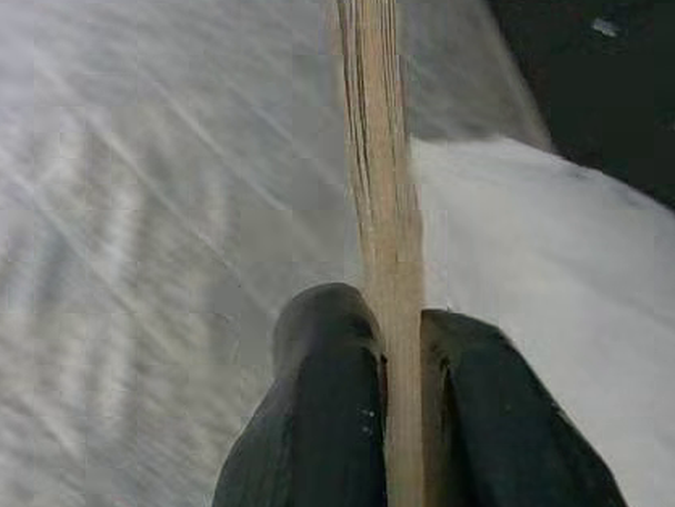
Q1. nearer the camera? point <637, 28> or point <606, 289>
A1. point <606, 289>

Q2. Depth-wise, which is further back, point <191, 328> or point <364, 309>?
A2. point <191, 328>

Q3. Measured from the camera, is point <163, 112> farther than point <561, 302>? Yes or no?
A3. yes

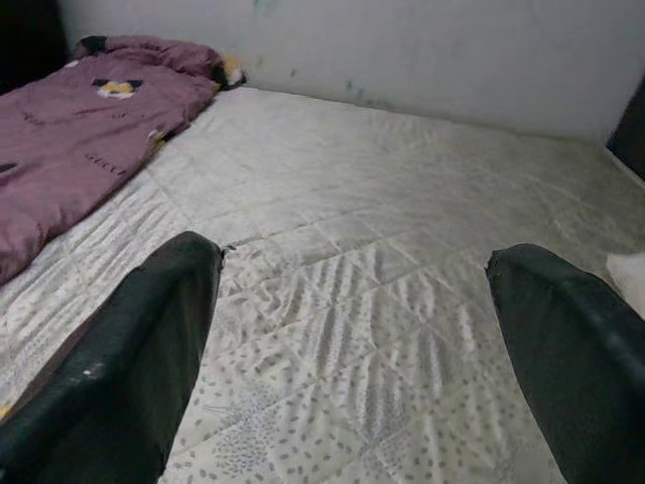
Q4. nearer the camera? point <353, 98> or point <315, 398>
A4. point <315, 398>

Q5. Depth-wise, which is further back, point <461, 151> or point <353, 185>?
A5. point <461, 151>

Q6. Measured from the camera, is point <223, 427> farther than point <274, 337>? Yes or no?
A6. no

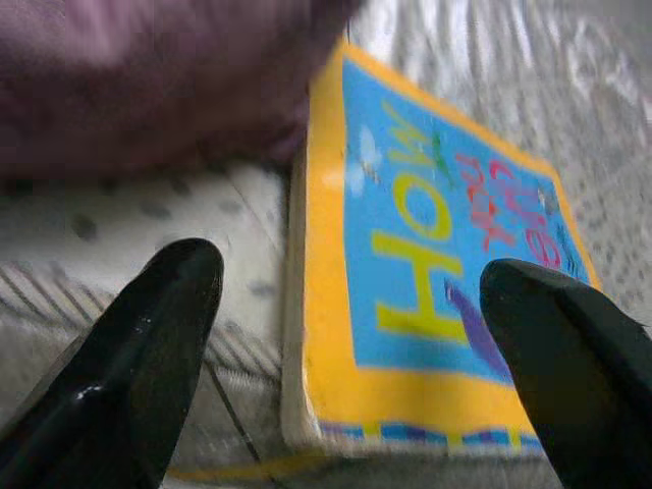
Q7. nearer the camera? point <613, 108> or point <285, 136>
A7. point <285, 136>

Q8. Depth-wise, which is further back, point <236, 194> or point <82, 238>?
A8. point <236, 194>

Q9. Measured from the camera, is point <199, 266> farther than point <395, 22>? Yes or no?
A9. no

